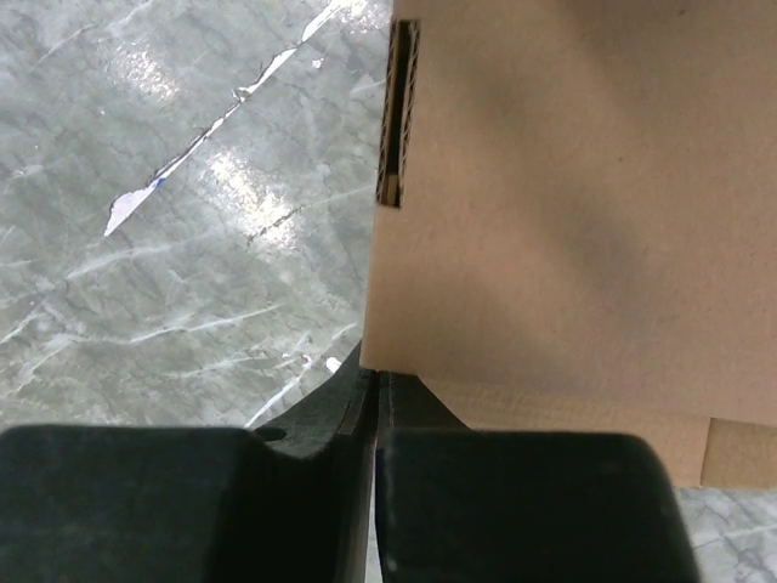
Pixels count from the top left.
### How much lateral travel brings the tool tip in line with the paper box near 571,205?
Close to 0.038 m right.

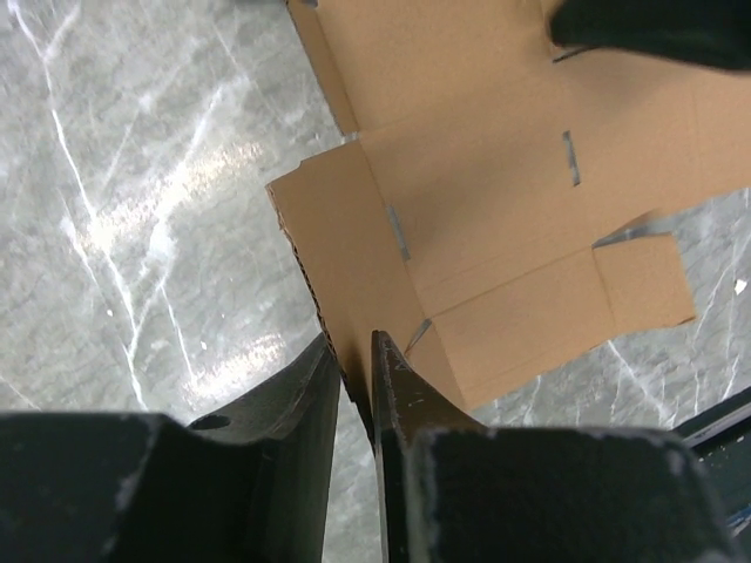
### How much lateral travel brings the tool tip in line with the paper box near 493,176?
Close to 0.068 m right.

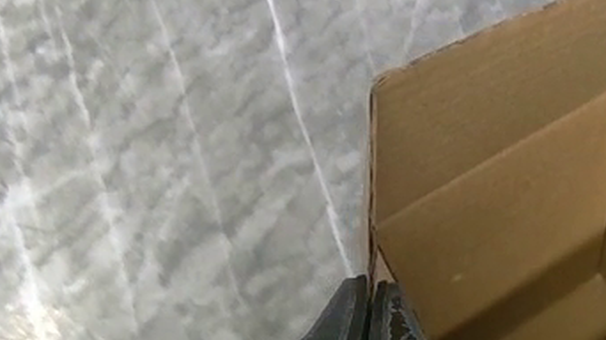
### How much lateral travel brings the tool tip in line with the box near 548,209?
Close to 0.051 m right.

